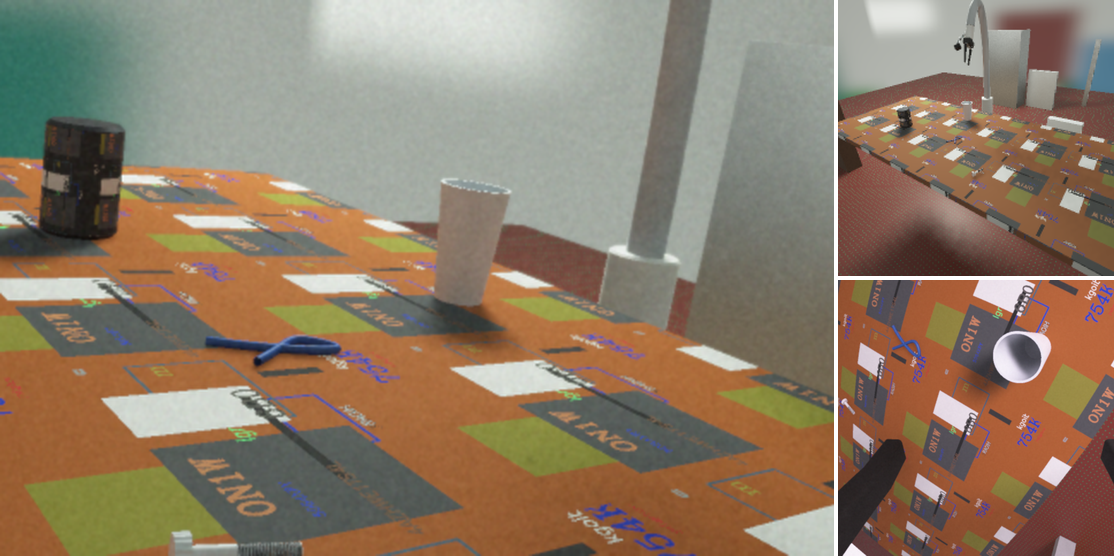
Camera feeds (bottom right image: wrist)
### Is it more than 840 millimetres from the camera to point (1035, 348)?
no

### How far are the cup at (1021, 355) and the bolt at (848, 406) from each other (millimetres)? A rough figure will do. Just the number.
537

### Which object, the cup at (1021, 355) or the bolt at (848, 406), has more distance to the camera?
bolt

### Estimate the camera's range to point (867, 377). (in millimetres) A rough figure will do. Just the number.
603

### Please tell me the depth of point (909, 335) as seen from the camera. (in millimetres) A rough figure will do. Just the number.
495

### Camera distance of point (893, 311) (millimetres)? A rough figure will do. Just the number.
491

### Quick check: how far is point (895, 333) from point (893, 311) (millimetres)? A rough figure will do. Just the number.
48

### From the camera's point of view, which is nearer: point (895, 333) or point (1052, 420)?
point (1052, 420)

